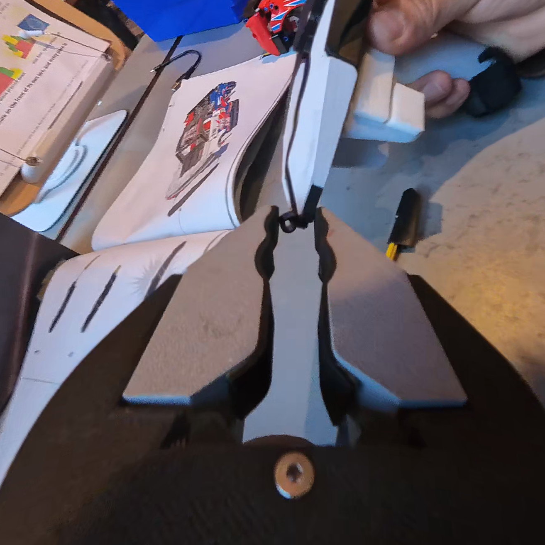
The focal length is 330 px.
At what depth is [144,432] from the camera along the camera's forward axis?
63mm

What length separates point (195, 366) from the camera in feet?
0.241

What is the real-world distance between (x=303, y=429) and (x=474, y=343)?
0.124 m

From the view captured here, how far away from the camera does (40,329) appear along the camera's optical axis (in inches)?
12.04

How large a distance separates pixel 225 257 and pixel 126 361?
40mm

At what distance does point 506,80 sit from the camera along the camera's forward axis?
0.172 meters

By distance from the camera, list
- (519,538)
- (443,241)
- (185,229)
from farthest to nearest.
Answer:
(185,229) > (443,241) > (519,538)

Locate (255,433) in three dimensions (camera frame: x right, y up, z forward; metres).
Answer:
(-0.008, -0.085, 0.190)

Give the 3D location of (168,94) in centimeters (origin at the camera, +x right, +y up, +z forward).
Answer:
(-15.1, 26.1, 47.8)

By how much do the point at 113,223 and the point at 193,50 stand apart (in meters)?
0.341

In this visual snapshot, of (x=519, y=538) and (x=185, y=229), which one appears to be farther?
(x=185, y=229)

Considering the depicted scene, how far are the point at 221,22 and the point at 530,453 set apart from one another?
60.9 cm

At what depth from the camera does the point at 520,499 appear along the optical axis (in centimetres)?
5.2

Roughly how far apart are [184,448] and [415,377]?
0.146 feet

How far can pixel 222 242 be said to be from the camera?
0.360 ft

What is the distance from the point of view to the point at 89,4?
1741 mm

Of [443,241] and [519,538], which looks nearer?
[519,538]

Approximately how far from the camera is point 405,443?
0.064 meters

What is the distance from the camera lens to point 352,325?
0.079m

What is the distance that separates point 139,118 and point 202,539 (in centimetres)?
54.7

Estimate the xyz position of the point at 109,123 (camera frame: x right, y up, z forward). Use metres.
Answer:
(-0.257, 0.239, 0.532)

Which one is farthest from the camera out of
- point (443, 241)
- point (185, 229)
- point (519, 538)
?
point (185, 229)
